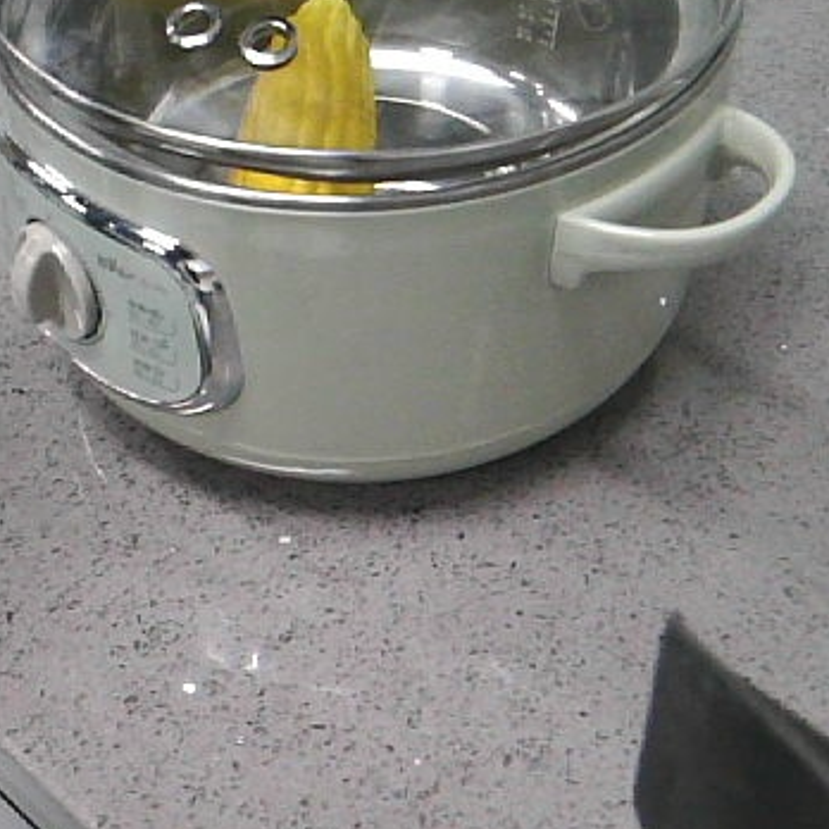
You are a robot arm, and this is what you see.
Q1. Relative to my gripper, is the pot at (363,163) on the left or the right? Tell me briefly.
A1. Right, that's it.

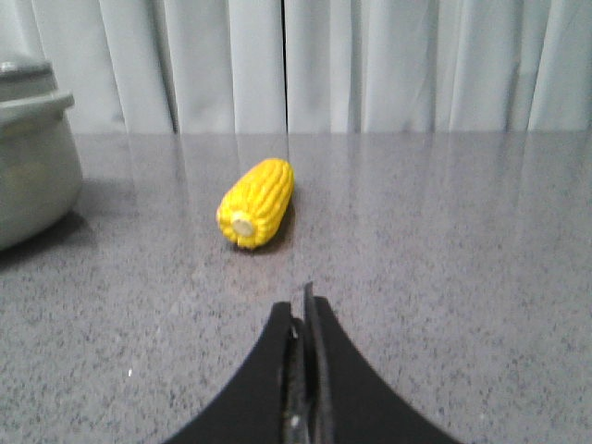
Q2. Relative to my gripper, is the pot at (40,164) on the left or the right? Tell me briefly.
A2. Left, that's it.

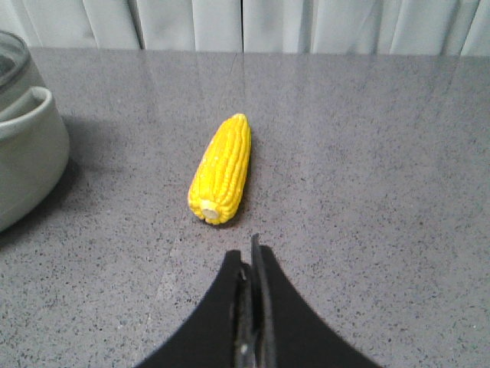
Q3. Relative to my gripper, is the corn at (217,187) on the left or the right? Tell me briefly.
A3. Left, that's it.

